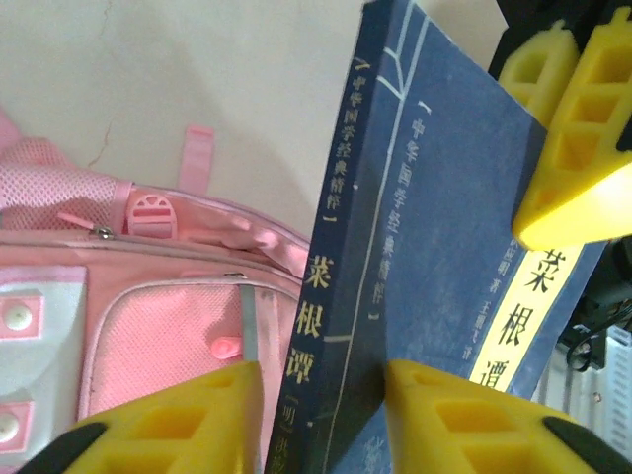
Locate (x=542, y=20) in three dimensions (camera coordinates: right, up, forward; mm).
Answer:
(77, 73, 131)

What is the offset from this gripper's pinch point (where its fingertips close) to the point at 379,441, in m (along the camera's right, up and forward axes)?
(0.014, -0.018, 0.005)

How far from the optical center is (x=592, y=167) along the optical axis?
0.101m

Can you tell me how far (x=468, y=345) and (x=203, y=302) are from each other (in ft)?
0.596

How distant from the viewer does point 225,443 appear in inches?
2.65

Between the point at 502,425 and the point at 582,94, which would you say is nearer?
the point at 502,425

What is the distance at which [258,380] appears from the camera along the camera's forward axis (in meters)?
0.096

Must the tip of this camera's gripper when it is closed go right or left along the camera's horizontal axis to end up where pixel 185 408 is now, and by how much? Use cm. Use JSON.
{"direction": "left", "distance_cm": 2.6}

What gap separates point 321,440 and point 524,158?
0.092 m

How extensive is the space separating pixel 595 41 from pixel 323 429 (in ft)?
0.433

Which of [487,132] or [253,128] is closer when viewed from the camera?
[487,132]

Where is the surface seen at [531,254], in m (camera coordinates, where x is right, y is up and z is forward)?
(0.070, -0.006, 0.125)

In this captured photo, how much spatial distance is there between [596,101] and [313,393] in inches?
4.28

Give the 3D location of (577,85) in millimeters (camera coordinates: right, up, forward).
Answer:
(76, 44, 113)

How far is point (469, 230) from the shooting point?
0.344 feet

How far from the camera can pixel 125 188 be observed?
28.2 cm

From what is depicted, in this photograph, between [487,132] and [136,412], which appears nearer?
[136,412]

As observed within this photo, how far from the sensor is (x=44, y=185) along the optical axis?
25.8 centimetres

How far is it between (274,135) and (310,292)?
0.358 meters

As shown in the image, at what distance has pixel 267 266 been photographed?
29.6 centimetres

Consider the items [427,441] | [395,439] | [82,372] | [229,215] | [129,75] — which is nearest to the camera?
[427,441]

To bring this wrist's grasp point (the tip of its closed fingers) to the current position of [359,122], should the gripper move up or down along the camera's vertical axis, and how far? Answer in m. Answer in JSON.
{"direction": "up", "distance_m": 0.056}

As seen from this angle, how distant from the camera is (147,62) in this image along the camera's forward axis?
399 mm

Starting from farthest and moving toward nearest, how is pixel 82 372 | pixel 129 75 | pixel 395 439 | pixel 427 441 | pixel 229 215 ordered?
pixel 129 75
pixel 229 215
pixel 82 372
pixel 395 439
pixel 427 441

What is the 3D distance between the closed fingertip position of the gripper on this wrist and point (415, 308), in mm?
29

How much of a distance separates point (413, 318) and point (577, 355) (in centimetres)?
42.6

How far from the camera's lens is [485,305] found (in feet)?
0.400
